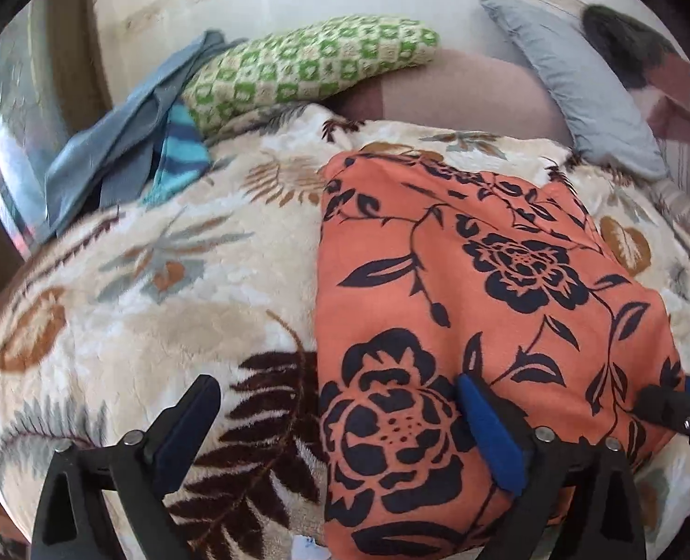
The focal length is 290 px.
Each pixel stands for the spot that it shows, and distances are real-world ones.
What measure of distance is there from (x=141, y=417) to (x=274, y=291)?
11.9 cm

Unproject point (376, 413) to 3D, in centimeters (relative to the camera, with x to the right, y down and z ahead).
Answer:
(1.1, 4.4, 8.6)

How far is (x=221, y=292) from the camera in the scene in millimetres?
186

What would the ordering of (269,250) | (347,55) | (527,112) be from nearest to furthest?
(269,250)
(347,55)
(527,112)

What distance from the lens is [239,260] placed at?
21.6 cm

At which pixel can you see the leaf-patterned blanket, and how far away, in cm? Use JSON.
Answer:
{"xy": [150, 301], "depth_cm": 17.1}

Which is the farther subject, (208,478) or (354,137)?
(354,137)

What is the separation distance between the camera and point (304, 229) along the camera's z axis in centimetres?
24.7

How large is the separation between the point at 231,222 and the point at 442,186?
0.194 m

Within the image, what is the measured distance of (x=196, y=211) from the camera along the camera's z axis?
0.279 meters

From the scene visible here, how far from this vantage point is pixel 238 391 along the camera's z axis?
13.2cm

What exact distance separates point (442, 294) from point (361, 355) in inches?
1.77

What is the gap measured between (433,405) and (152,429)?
0.094 meters

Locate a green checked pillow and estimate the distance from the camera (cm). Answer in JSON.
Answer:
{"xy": [308, 69], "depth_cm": 40.1}

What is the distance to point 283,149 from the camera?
1.333ft

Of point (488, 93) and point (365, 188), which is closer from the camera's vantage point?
point (365, 188)

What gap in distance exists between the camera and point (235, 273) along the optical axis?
20.4cm

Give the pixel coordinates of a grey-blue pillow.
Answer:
(578, 87)

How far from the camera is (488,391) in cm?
8.6

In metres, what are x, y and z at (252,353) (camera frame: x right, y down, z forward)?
(-0.051, 0.040, 0.149)
